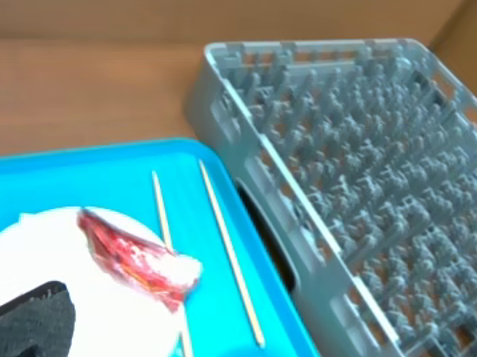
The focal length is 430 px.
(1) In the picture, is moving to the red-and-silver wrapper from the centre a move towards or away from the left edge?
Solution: towards
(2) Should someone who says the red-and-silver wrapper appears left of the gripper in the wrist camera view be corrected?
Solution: no
